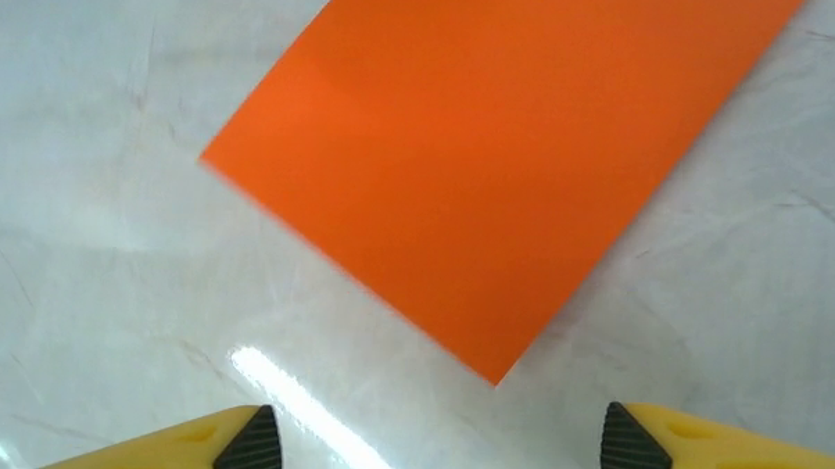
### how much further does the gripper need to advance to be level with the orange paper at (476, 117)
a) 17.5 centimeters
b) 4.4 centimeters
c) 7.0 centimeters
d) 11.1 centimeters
c) 7.0 centimeters

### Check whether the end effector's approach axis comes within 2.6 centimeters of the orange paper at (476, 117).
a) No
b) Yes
a) No

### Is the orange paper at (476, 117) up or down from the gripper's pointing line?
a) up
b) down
a) up

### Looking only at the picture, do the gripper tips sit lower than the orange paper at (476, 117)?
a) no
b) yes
b) yes

